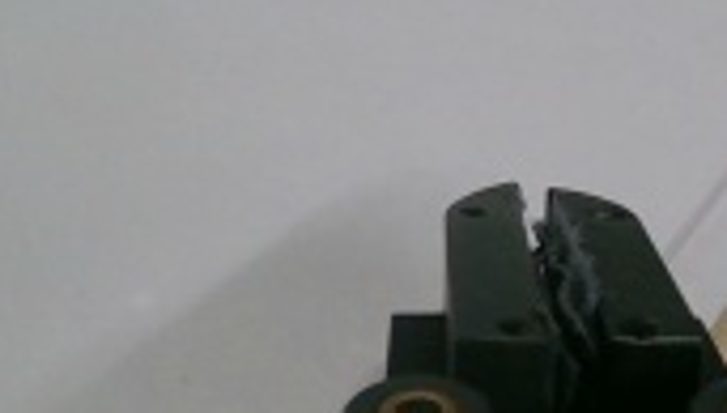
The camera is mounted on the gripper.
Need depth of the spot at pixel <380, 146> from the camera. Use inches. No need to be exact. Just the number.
5
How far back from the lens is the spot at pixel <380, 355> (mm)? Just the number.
107
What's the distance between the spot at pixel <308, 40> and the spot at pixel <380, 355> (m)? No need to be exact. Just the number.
0.05
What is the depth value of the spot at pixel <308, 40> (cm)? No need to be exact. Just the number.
13
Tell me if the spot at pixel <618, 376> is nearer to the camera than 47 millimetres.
no
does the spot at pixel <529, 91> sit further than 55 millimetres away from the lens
yes
